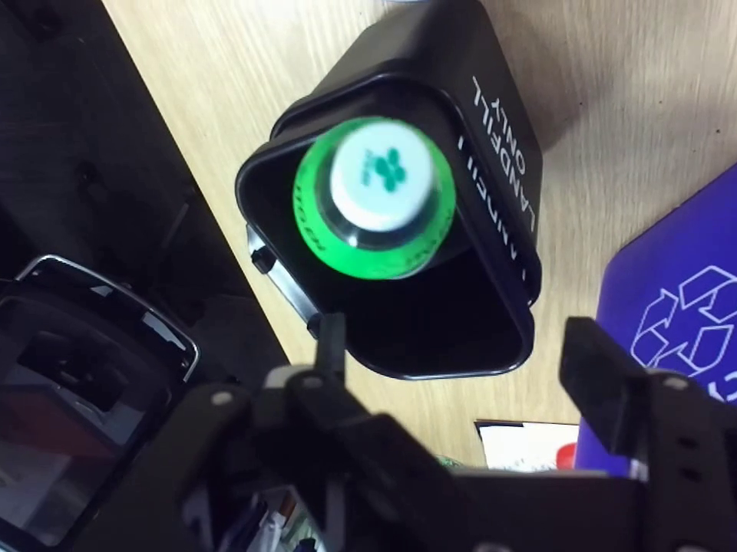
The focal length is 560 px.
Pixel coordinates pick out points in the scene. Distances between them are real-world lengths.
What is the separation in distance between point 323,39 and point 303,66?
34 mm

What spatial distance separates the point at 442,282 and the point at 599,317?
6.66 inches

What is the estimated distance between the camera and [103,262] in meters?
2.25

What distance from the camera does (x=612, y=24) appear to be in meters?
0.40

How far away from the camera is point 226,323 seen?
216.4 cm

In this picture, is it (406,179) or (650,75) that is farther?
(650,75)

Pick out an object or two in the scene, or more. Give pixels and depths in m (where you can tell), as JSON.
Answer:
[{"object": "bin", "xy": [418, 42], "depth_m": 0.319}, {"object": "bottle", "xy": [380, 174]}]

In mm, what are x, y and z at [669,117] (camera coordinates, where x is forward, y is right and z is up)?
(427, 225, 119)

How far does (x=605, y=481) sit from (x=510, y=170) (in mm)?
292

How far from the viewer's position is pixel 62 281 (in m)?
1.62

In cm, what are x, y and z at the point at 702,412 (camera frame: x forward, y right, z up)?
(11.2, 6.5, -2.7)

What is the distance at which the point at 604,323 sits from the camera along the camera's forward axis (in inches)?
17.93

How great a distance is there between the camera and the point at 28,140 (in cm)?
189.1

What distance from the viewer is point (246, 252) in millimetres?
695

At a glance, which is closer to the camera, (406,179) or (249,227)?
(406,179)

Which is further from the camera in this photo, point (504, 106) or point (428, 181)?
point (504, 106)

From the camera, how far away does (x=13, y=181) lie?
2.08m

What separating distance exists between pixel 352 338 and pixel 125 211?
183.2cm
